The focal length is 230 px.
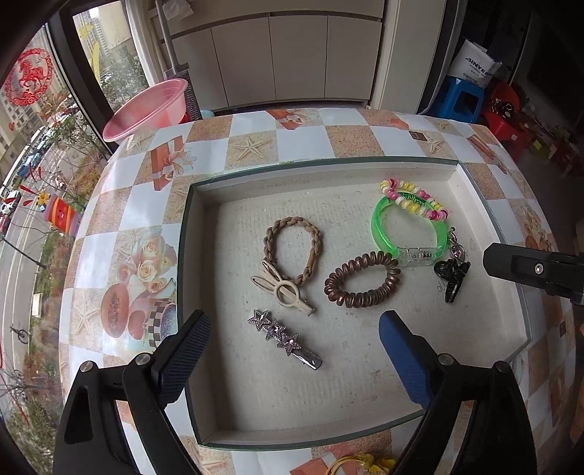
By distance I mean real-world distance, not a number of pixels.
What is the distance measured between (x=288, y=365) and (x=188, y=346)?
0.285 feet

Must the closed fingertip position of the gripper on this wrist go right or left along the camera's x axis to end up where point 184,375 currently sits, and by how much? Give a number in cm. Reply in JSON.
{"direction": "left", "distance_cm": 4.6}

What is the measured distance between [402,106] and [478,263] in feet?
4.235

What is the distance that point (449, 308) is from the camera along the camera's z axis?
15.8 centimetres

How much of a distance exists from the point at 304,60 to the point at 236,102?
47.4 centimetres

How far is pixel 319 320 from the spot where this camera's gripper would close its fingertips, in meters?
0.040

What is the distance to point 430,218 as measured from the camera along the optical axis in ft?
0.544

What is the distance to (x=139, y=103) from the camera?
66.5cm

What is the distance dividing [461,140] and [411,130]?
10.1 centimetres

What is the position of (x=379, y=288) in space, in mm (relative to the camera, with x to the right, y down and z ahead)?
(64, 29, 160)

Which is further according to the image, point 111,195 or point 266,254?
point 111,195

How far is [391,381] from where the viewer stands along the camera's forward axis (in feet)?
0.456

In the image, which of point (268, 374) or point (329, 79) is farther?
point (329, 79)

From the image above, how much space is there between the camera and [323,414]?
0.434 feet

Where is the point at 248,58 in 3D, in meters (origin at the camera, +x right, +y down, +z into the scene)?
(-0.240, -1.006, 0.847)

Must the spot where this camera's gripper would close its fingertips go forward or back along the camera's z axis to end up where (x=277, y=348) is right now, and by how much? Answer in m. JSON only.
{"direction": "forward", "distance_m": 0.023}

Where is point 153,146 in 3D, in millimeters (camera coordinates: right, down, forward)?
(-205, -151, 256)

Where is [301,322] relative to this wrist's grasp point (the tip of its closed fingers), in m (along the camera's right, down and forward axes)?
(0.005, 0.019, 0.031)

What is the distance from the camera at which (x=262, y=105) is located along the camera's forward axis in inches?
45.80

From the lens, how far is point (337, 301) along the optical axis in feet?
0.494

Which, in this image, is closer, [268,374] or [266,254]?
[268,374]

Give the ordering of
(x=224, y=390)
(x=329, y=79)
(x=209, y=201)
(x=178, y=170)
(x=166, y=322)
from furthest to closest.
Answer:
(x=329, y=79), (x=178, y=170), (x=209, y=201), (x=166, y=322), (x=224, y=390)

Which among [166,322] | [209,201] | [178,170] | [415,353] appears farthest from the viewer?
[178,170]

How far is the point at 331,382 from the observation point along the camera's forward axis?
0.466 feet

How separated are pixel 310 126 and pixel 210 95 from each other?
117.3cm

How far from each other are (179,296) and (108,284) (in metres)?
0.112

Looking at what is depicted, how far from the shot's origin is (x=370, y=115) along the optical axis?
0.281m
